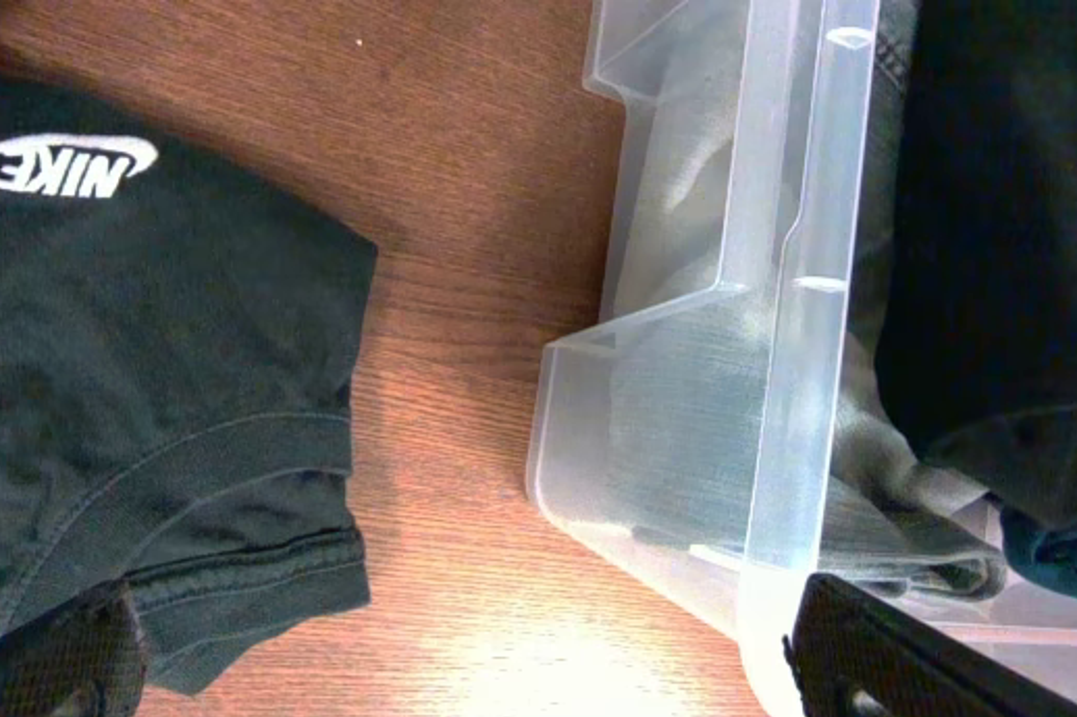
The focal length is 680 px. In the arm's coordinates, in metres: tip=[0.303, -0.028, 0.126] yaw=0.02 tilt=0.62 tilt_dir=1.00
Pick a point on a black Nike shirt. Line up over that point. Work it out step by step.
Black Nike shirt: at (36, 375)
Where the gripper would land: (327, 500)
Gap right in the image ≈ -0.076 m
Gap up in the image ≈ 0.036 m
Image right, in the arm's axes = (cos(yaw), sin(yaw)) = (cos(0.02), sin(0.02)) = (1.000, 0.020)
Image up, in the arm's axes = (-sin(yaw), cos(yaw)) = (-0.020, 1.000)
Move = gap right * image right + gap up * image up = -0.076 * (1.000, 0.020) + 0.036 * (-0.020, 1.000) = (-0.077, 0.034) m
Goal = tip + move = (0.303, -0.028) + (-0.077, 0.034) = (0.226, 0.006) m
Length of the move = sqrt((-0.077)^2 + 0.034^2) = 0.084 m
Lined up before moving (within 0.02 m)? 0.084 >= 0.02, so no
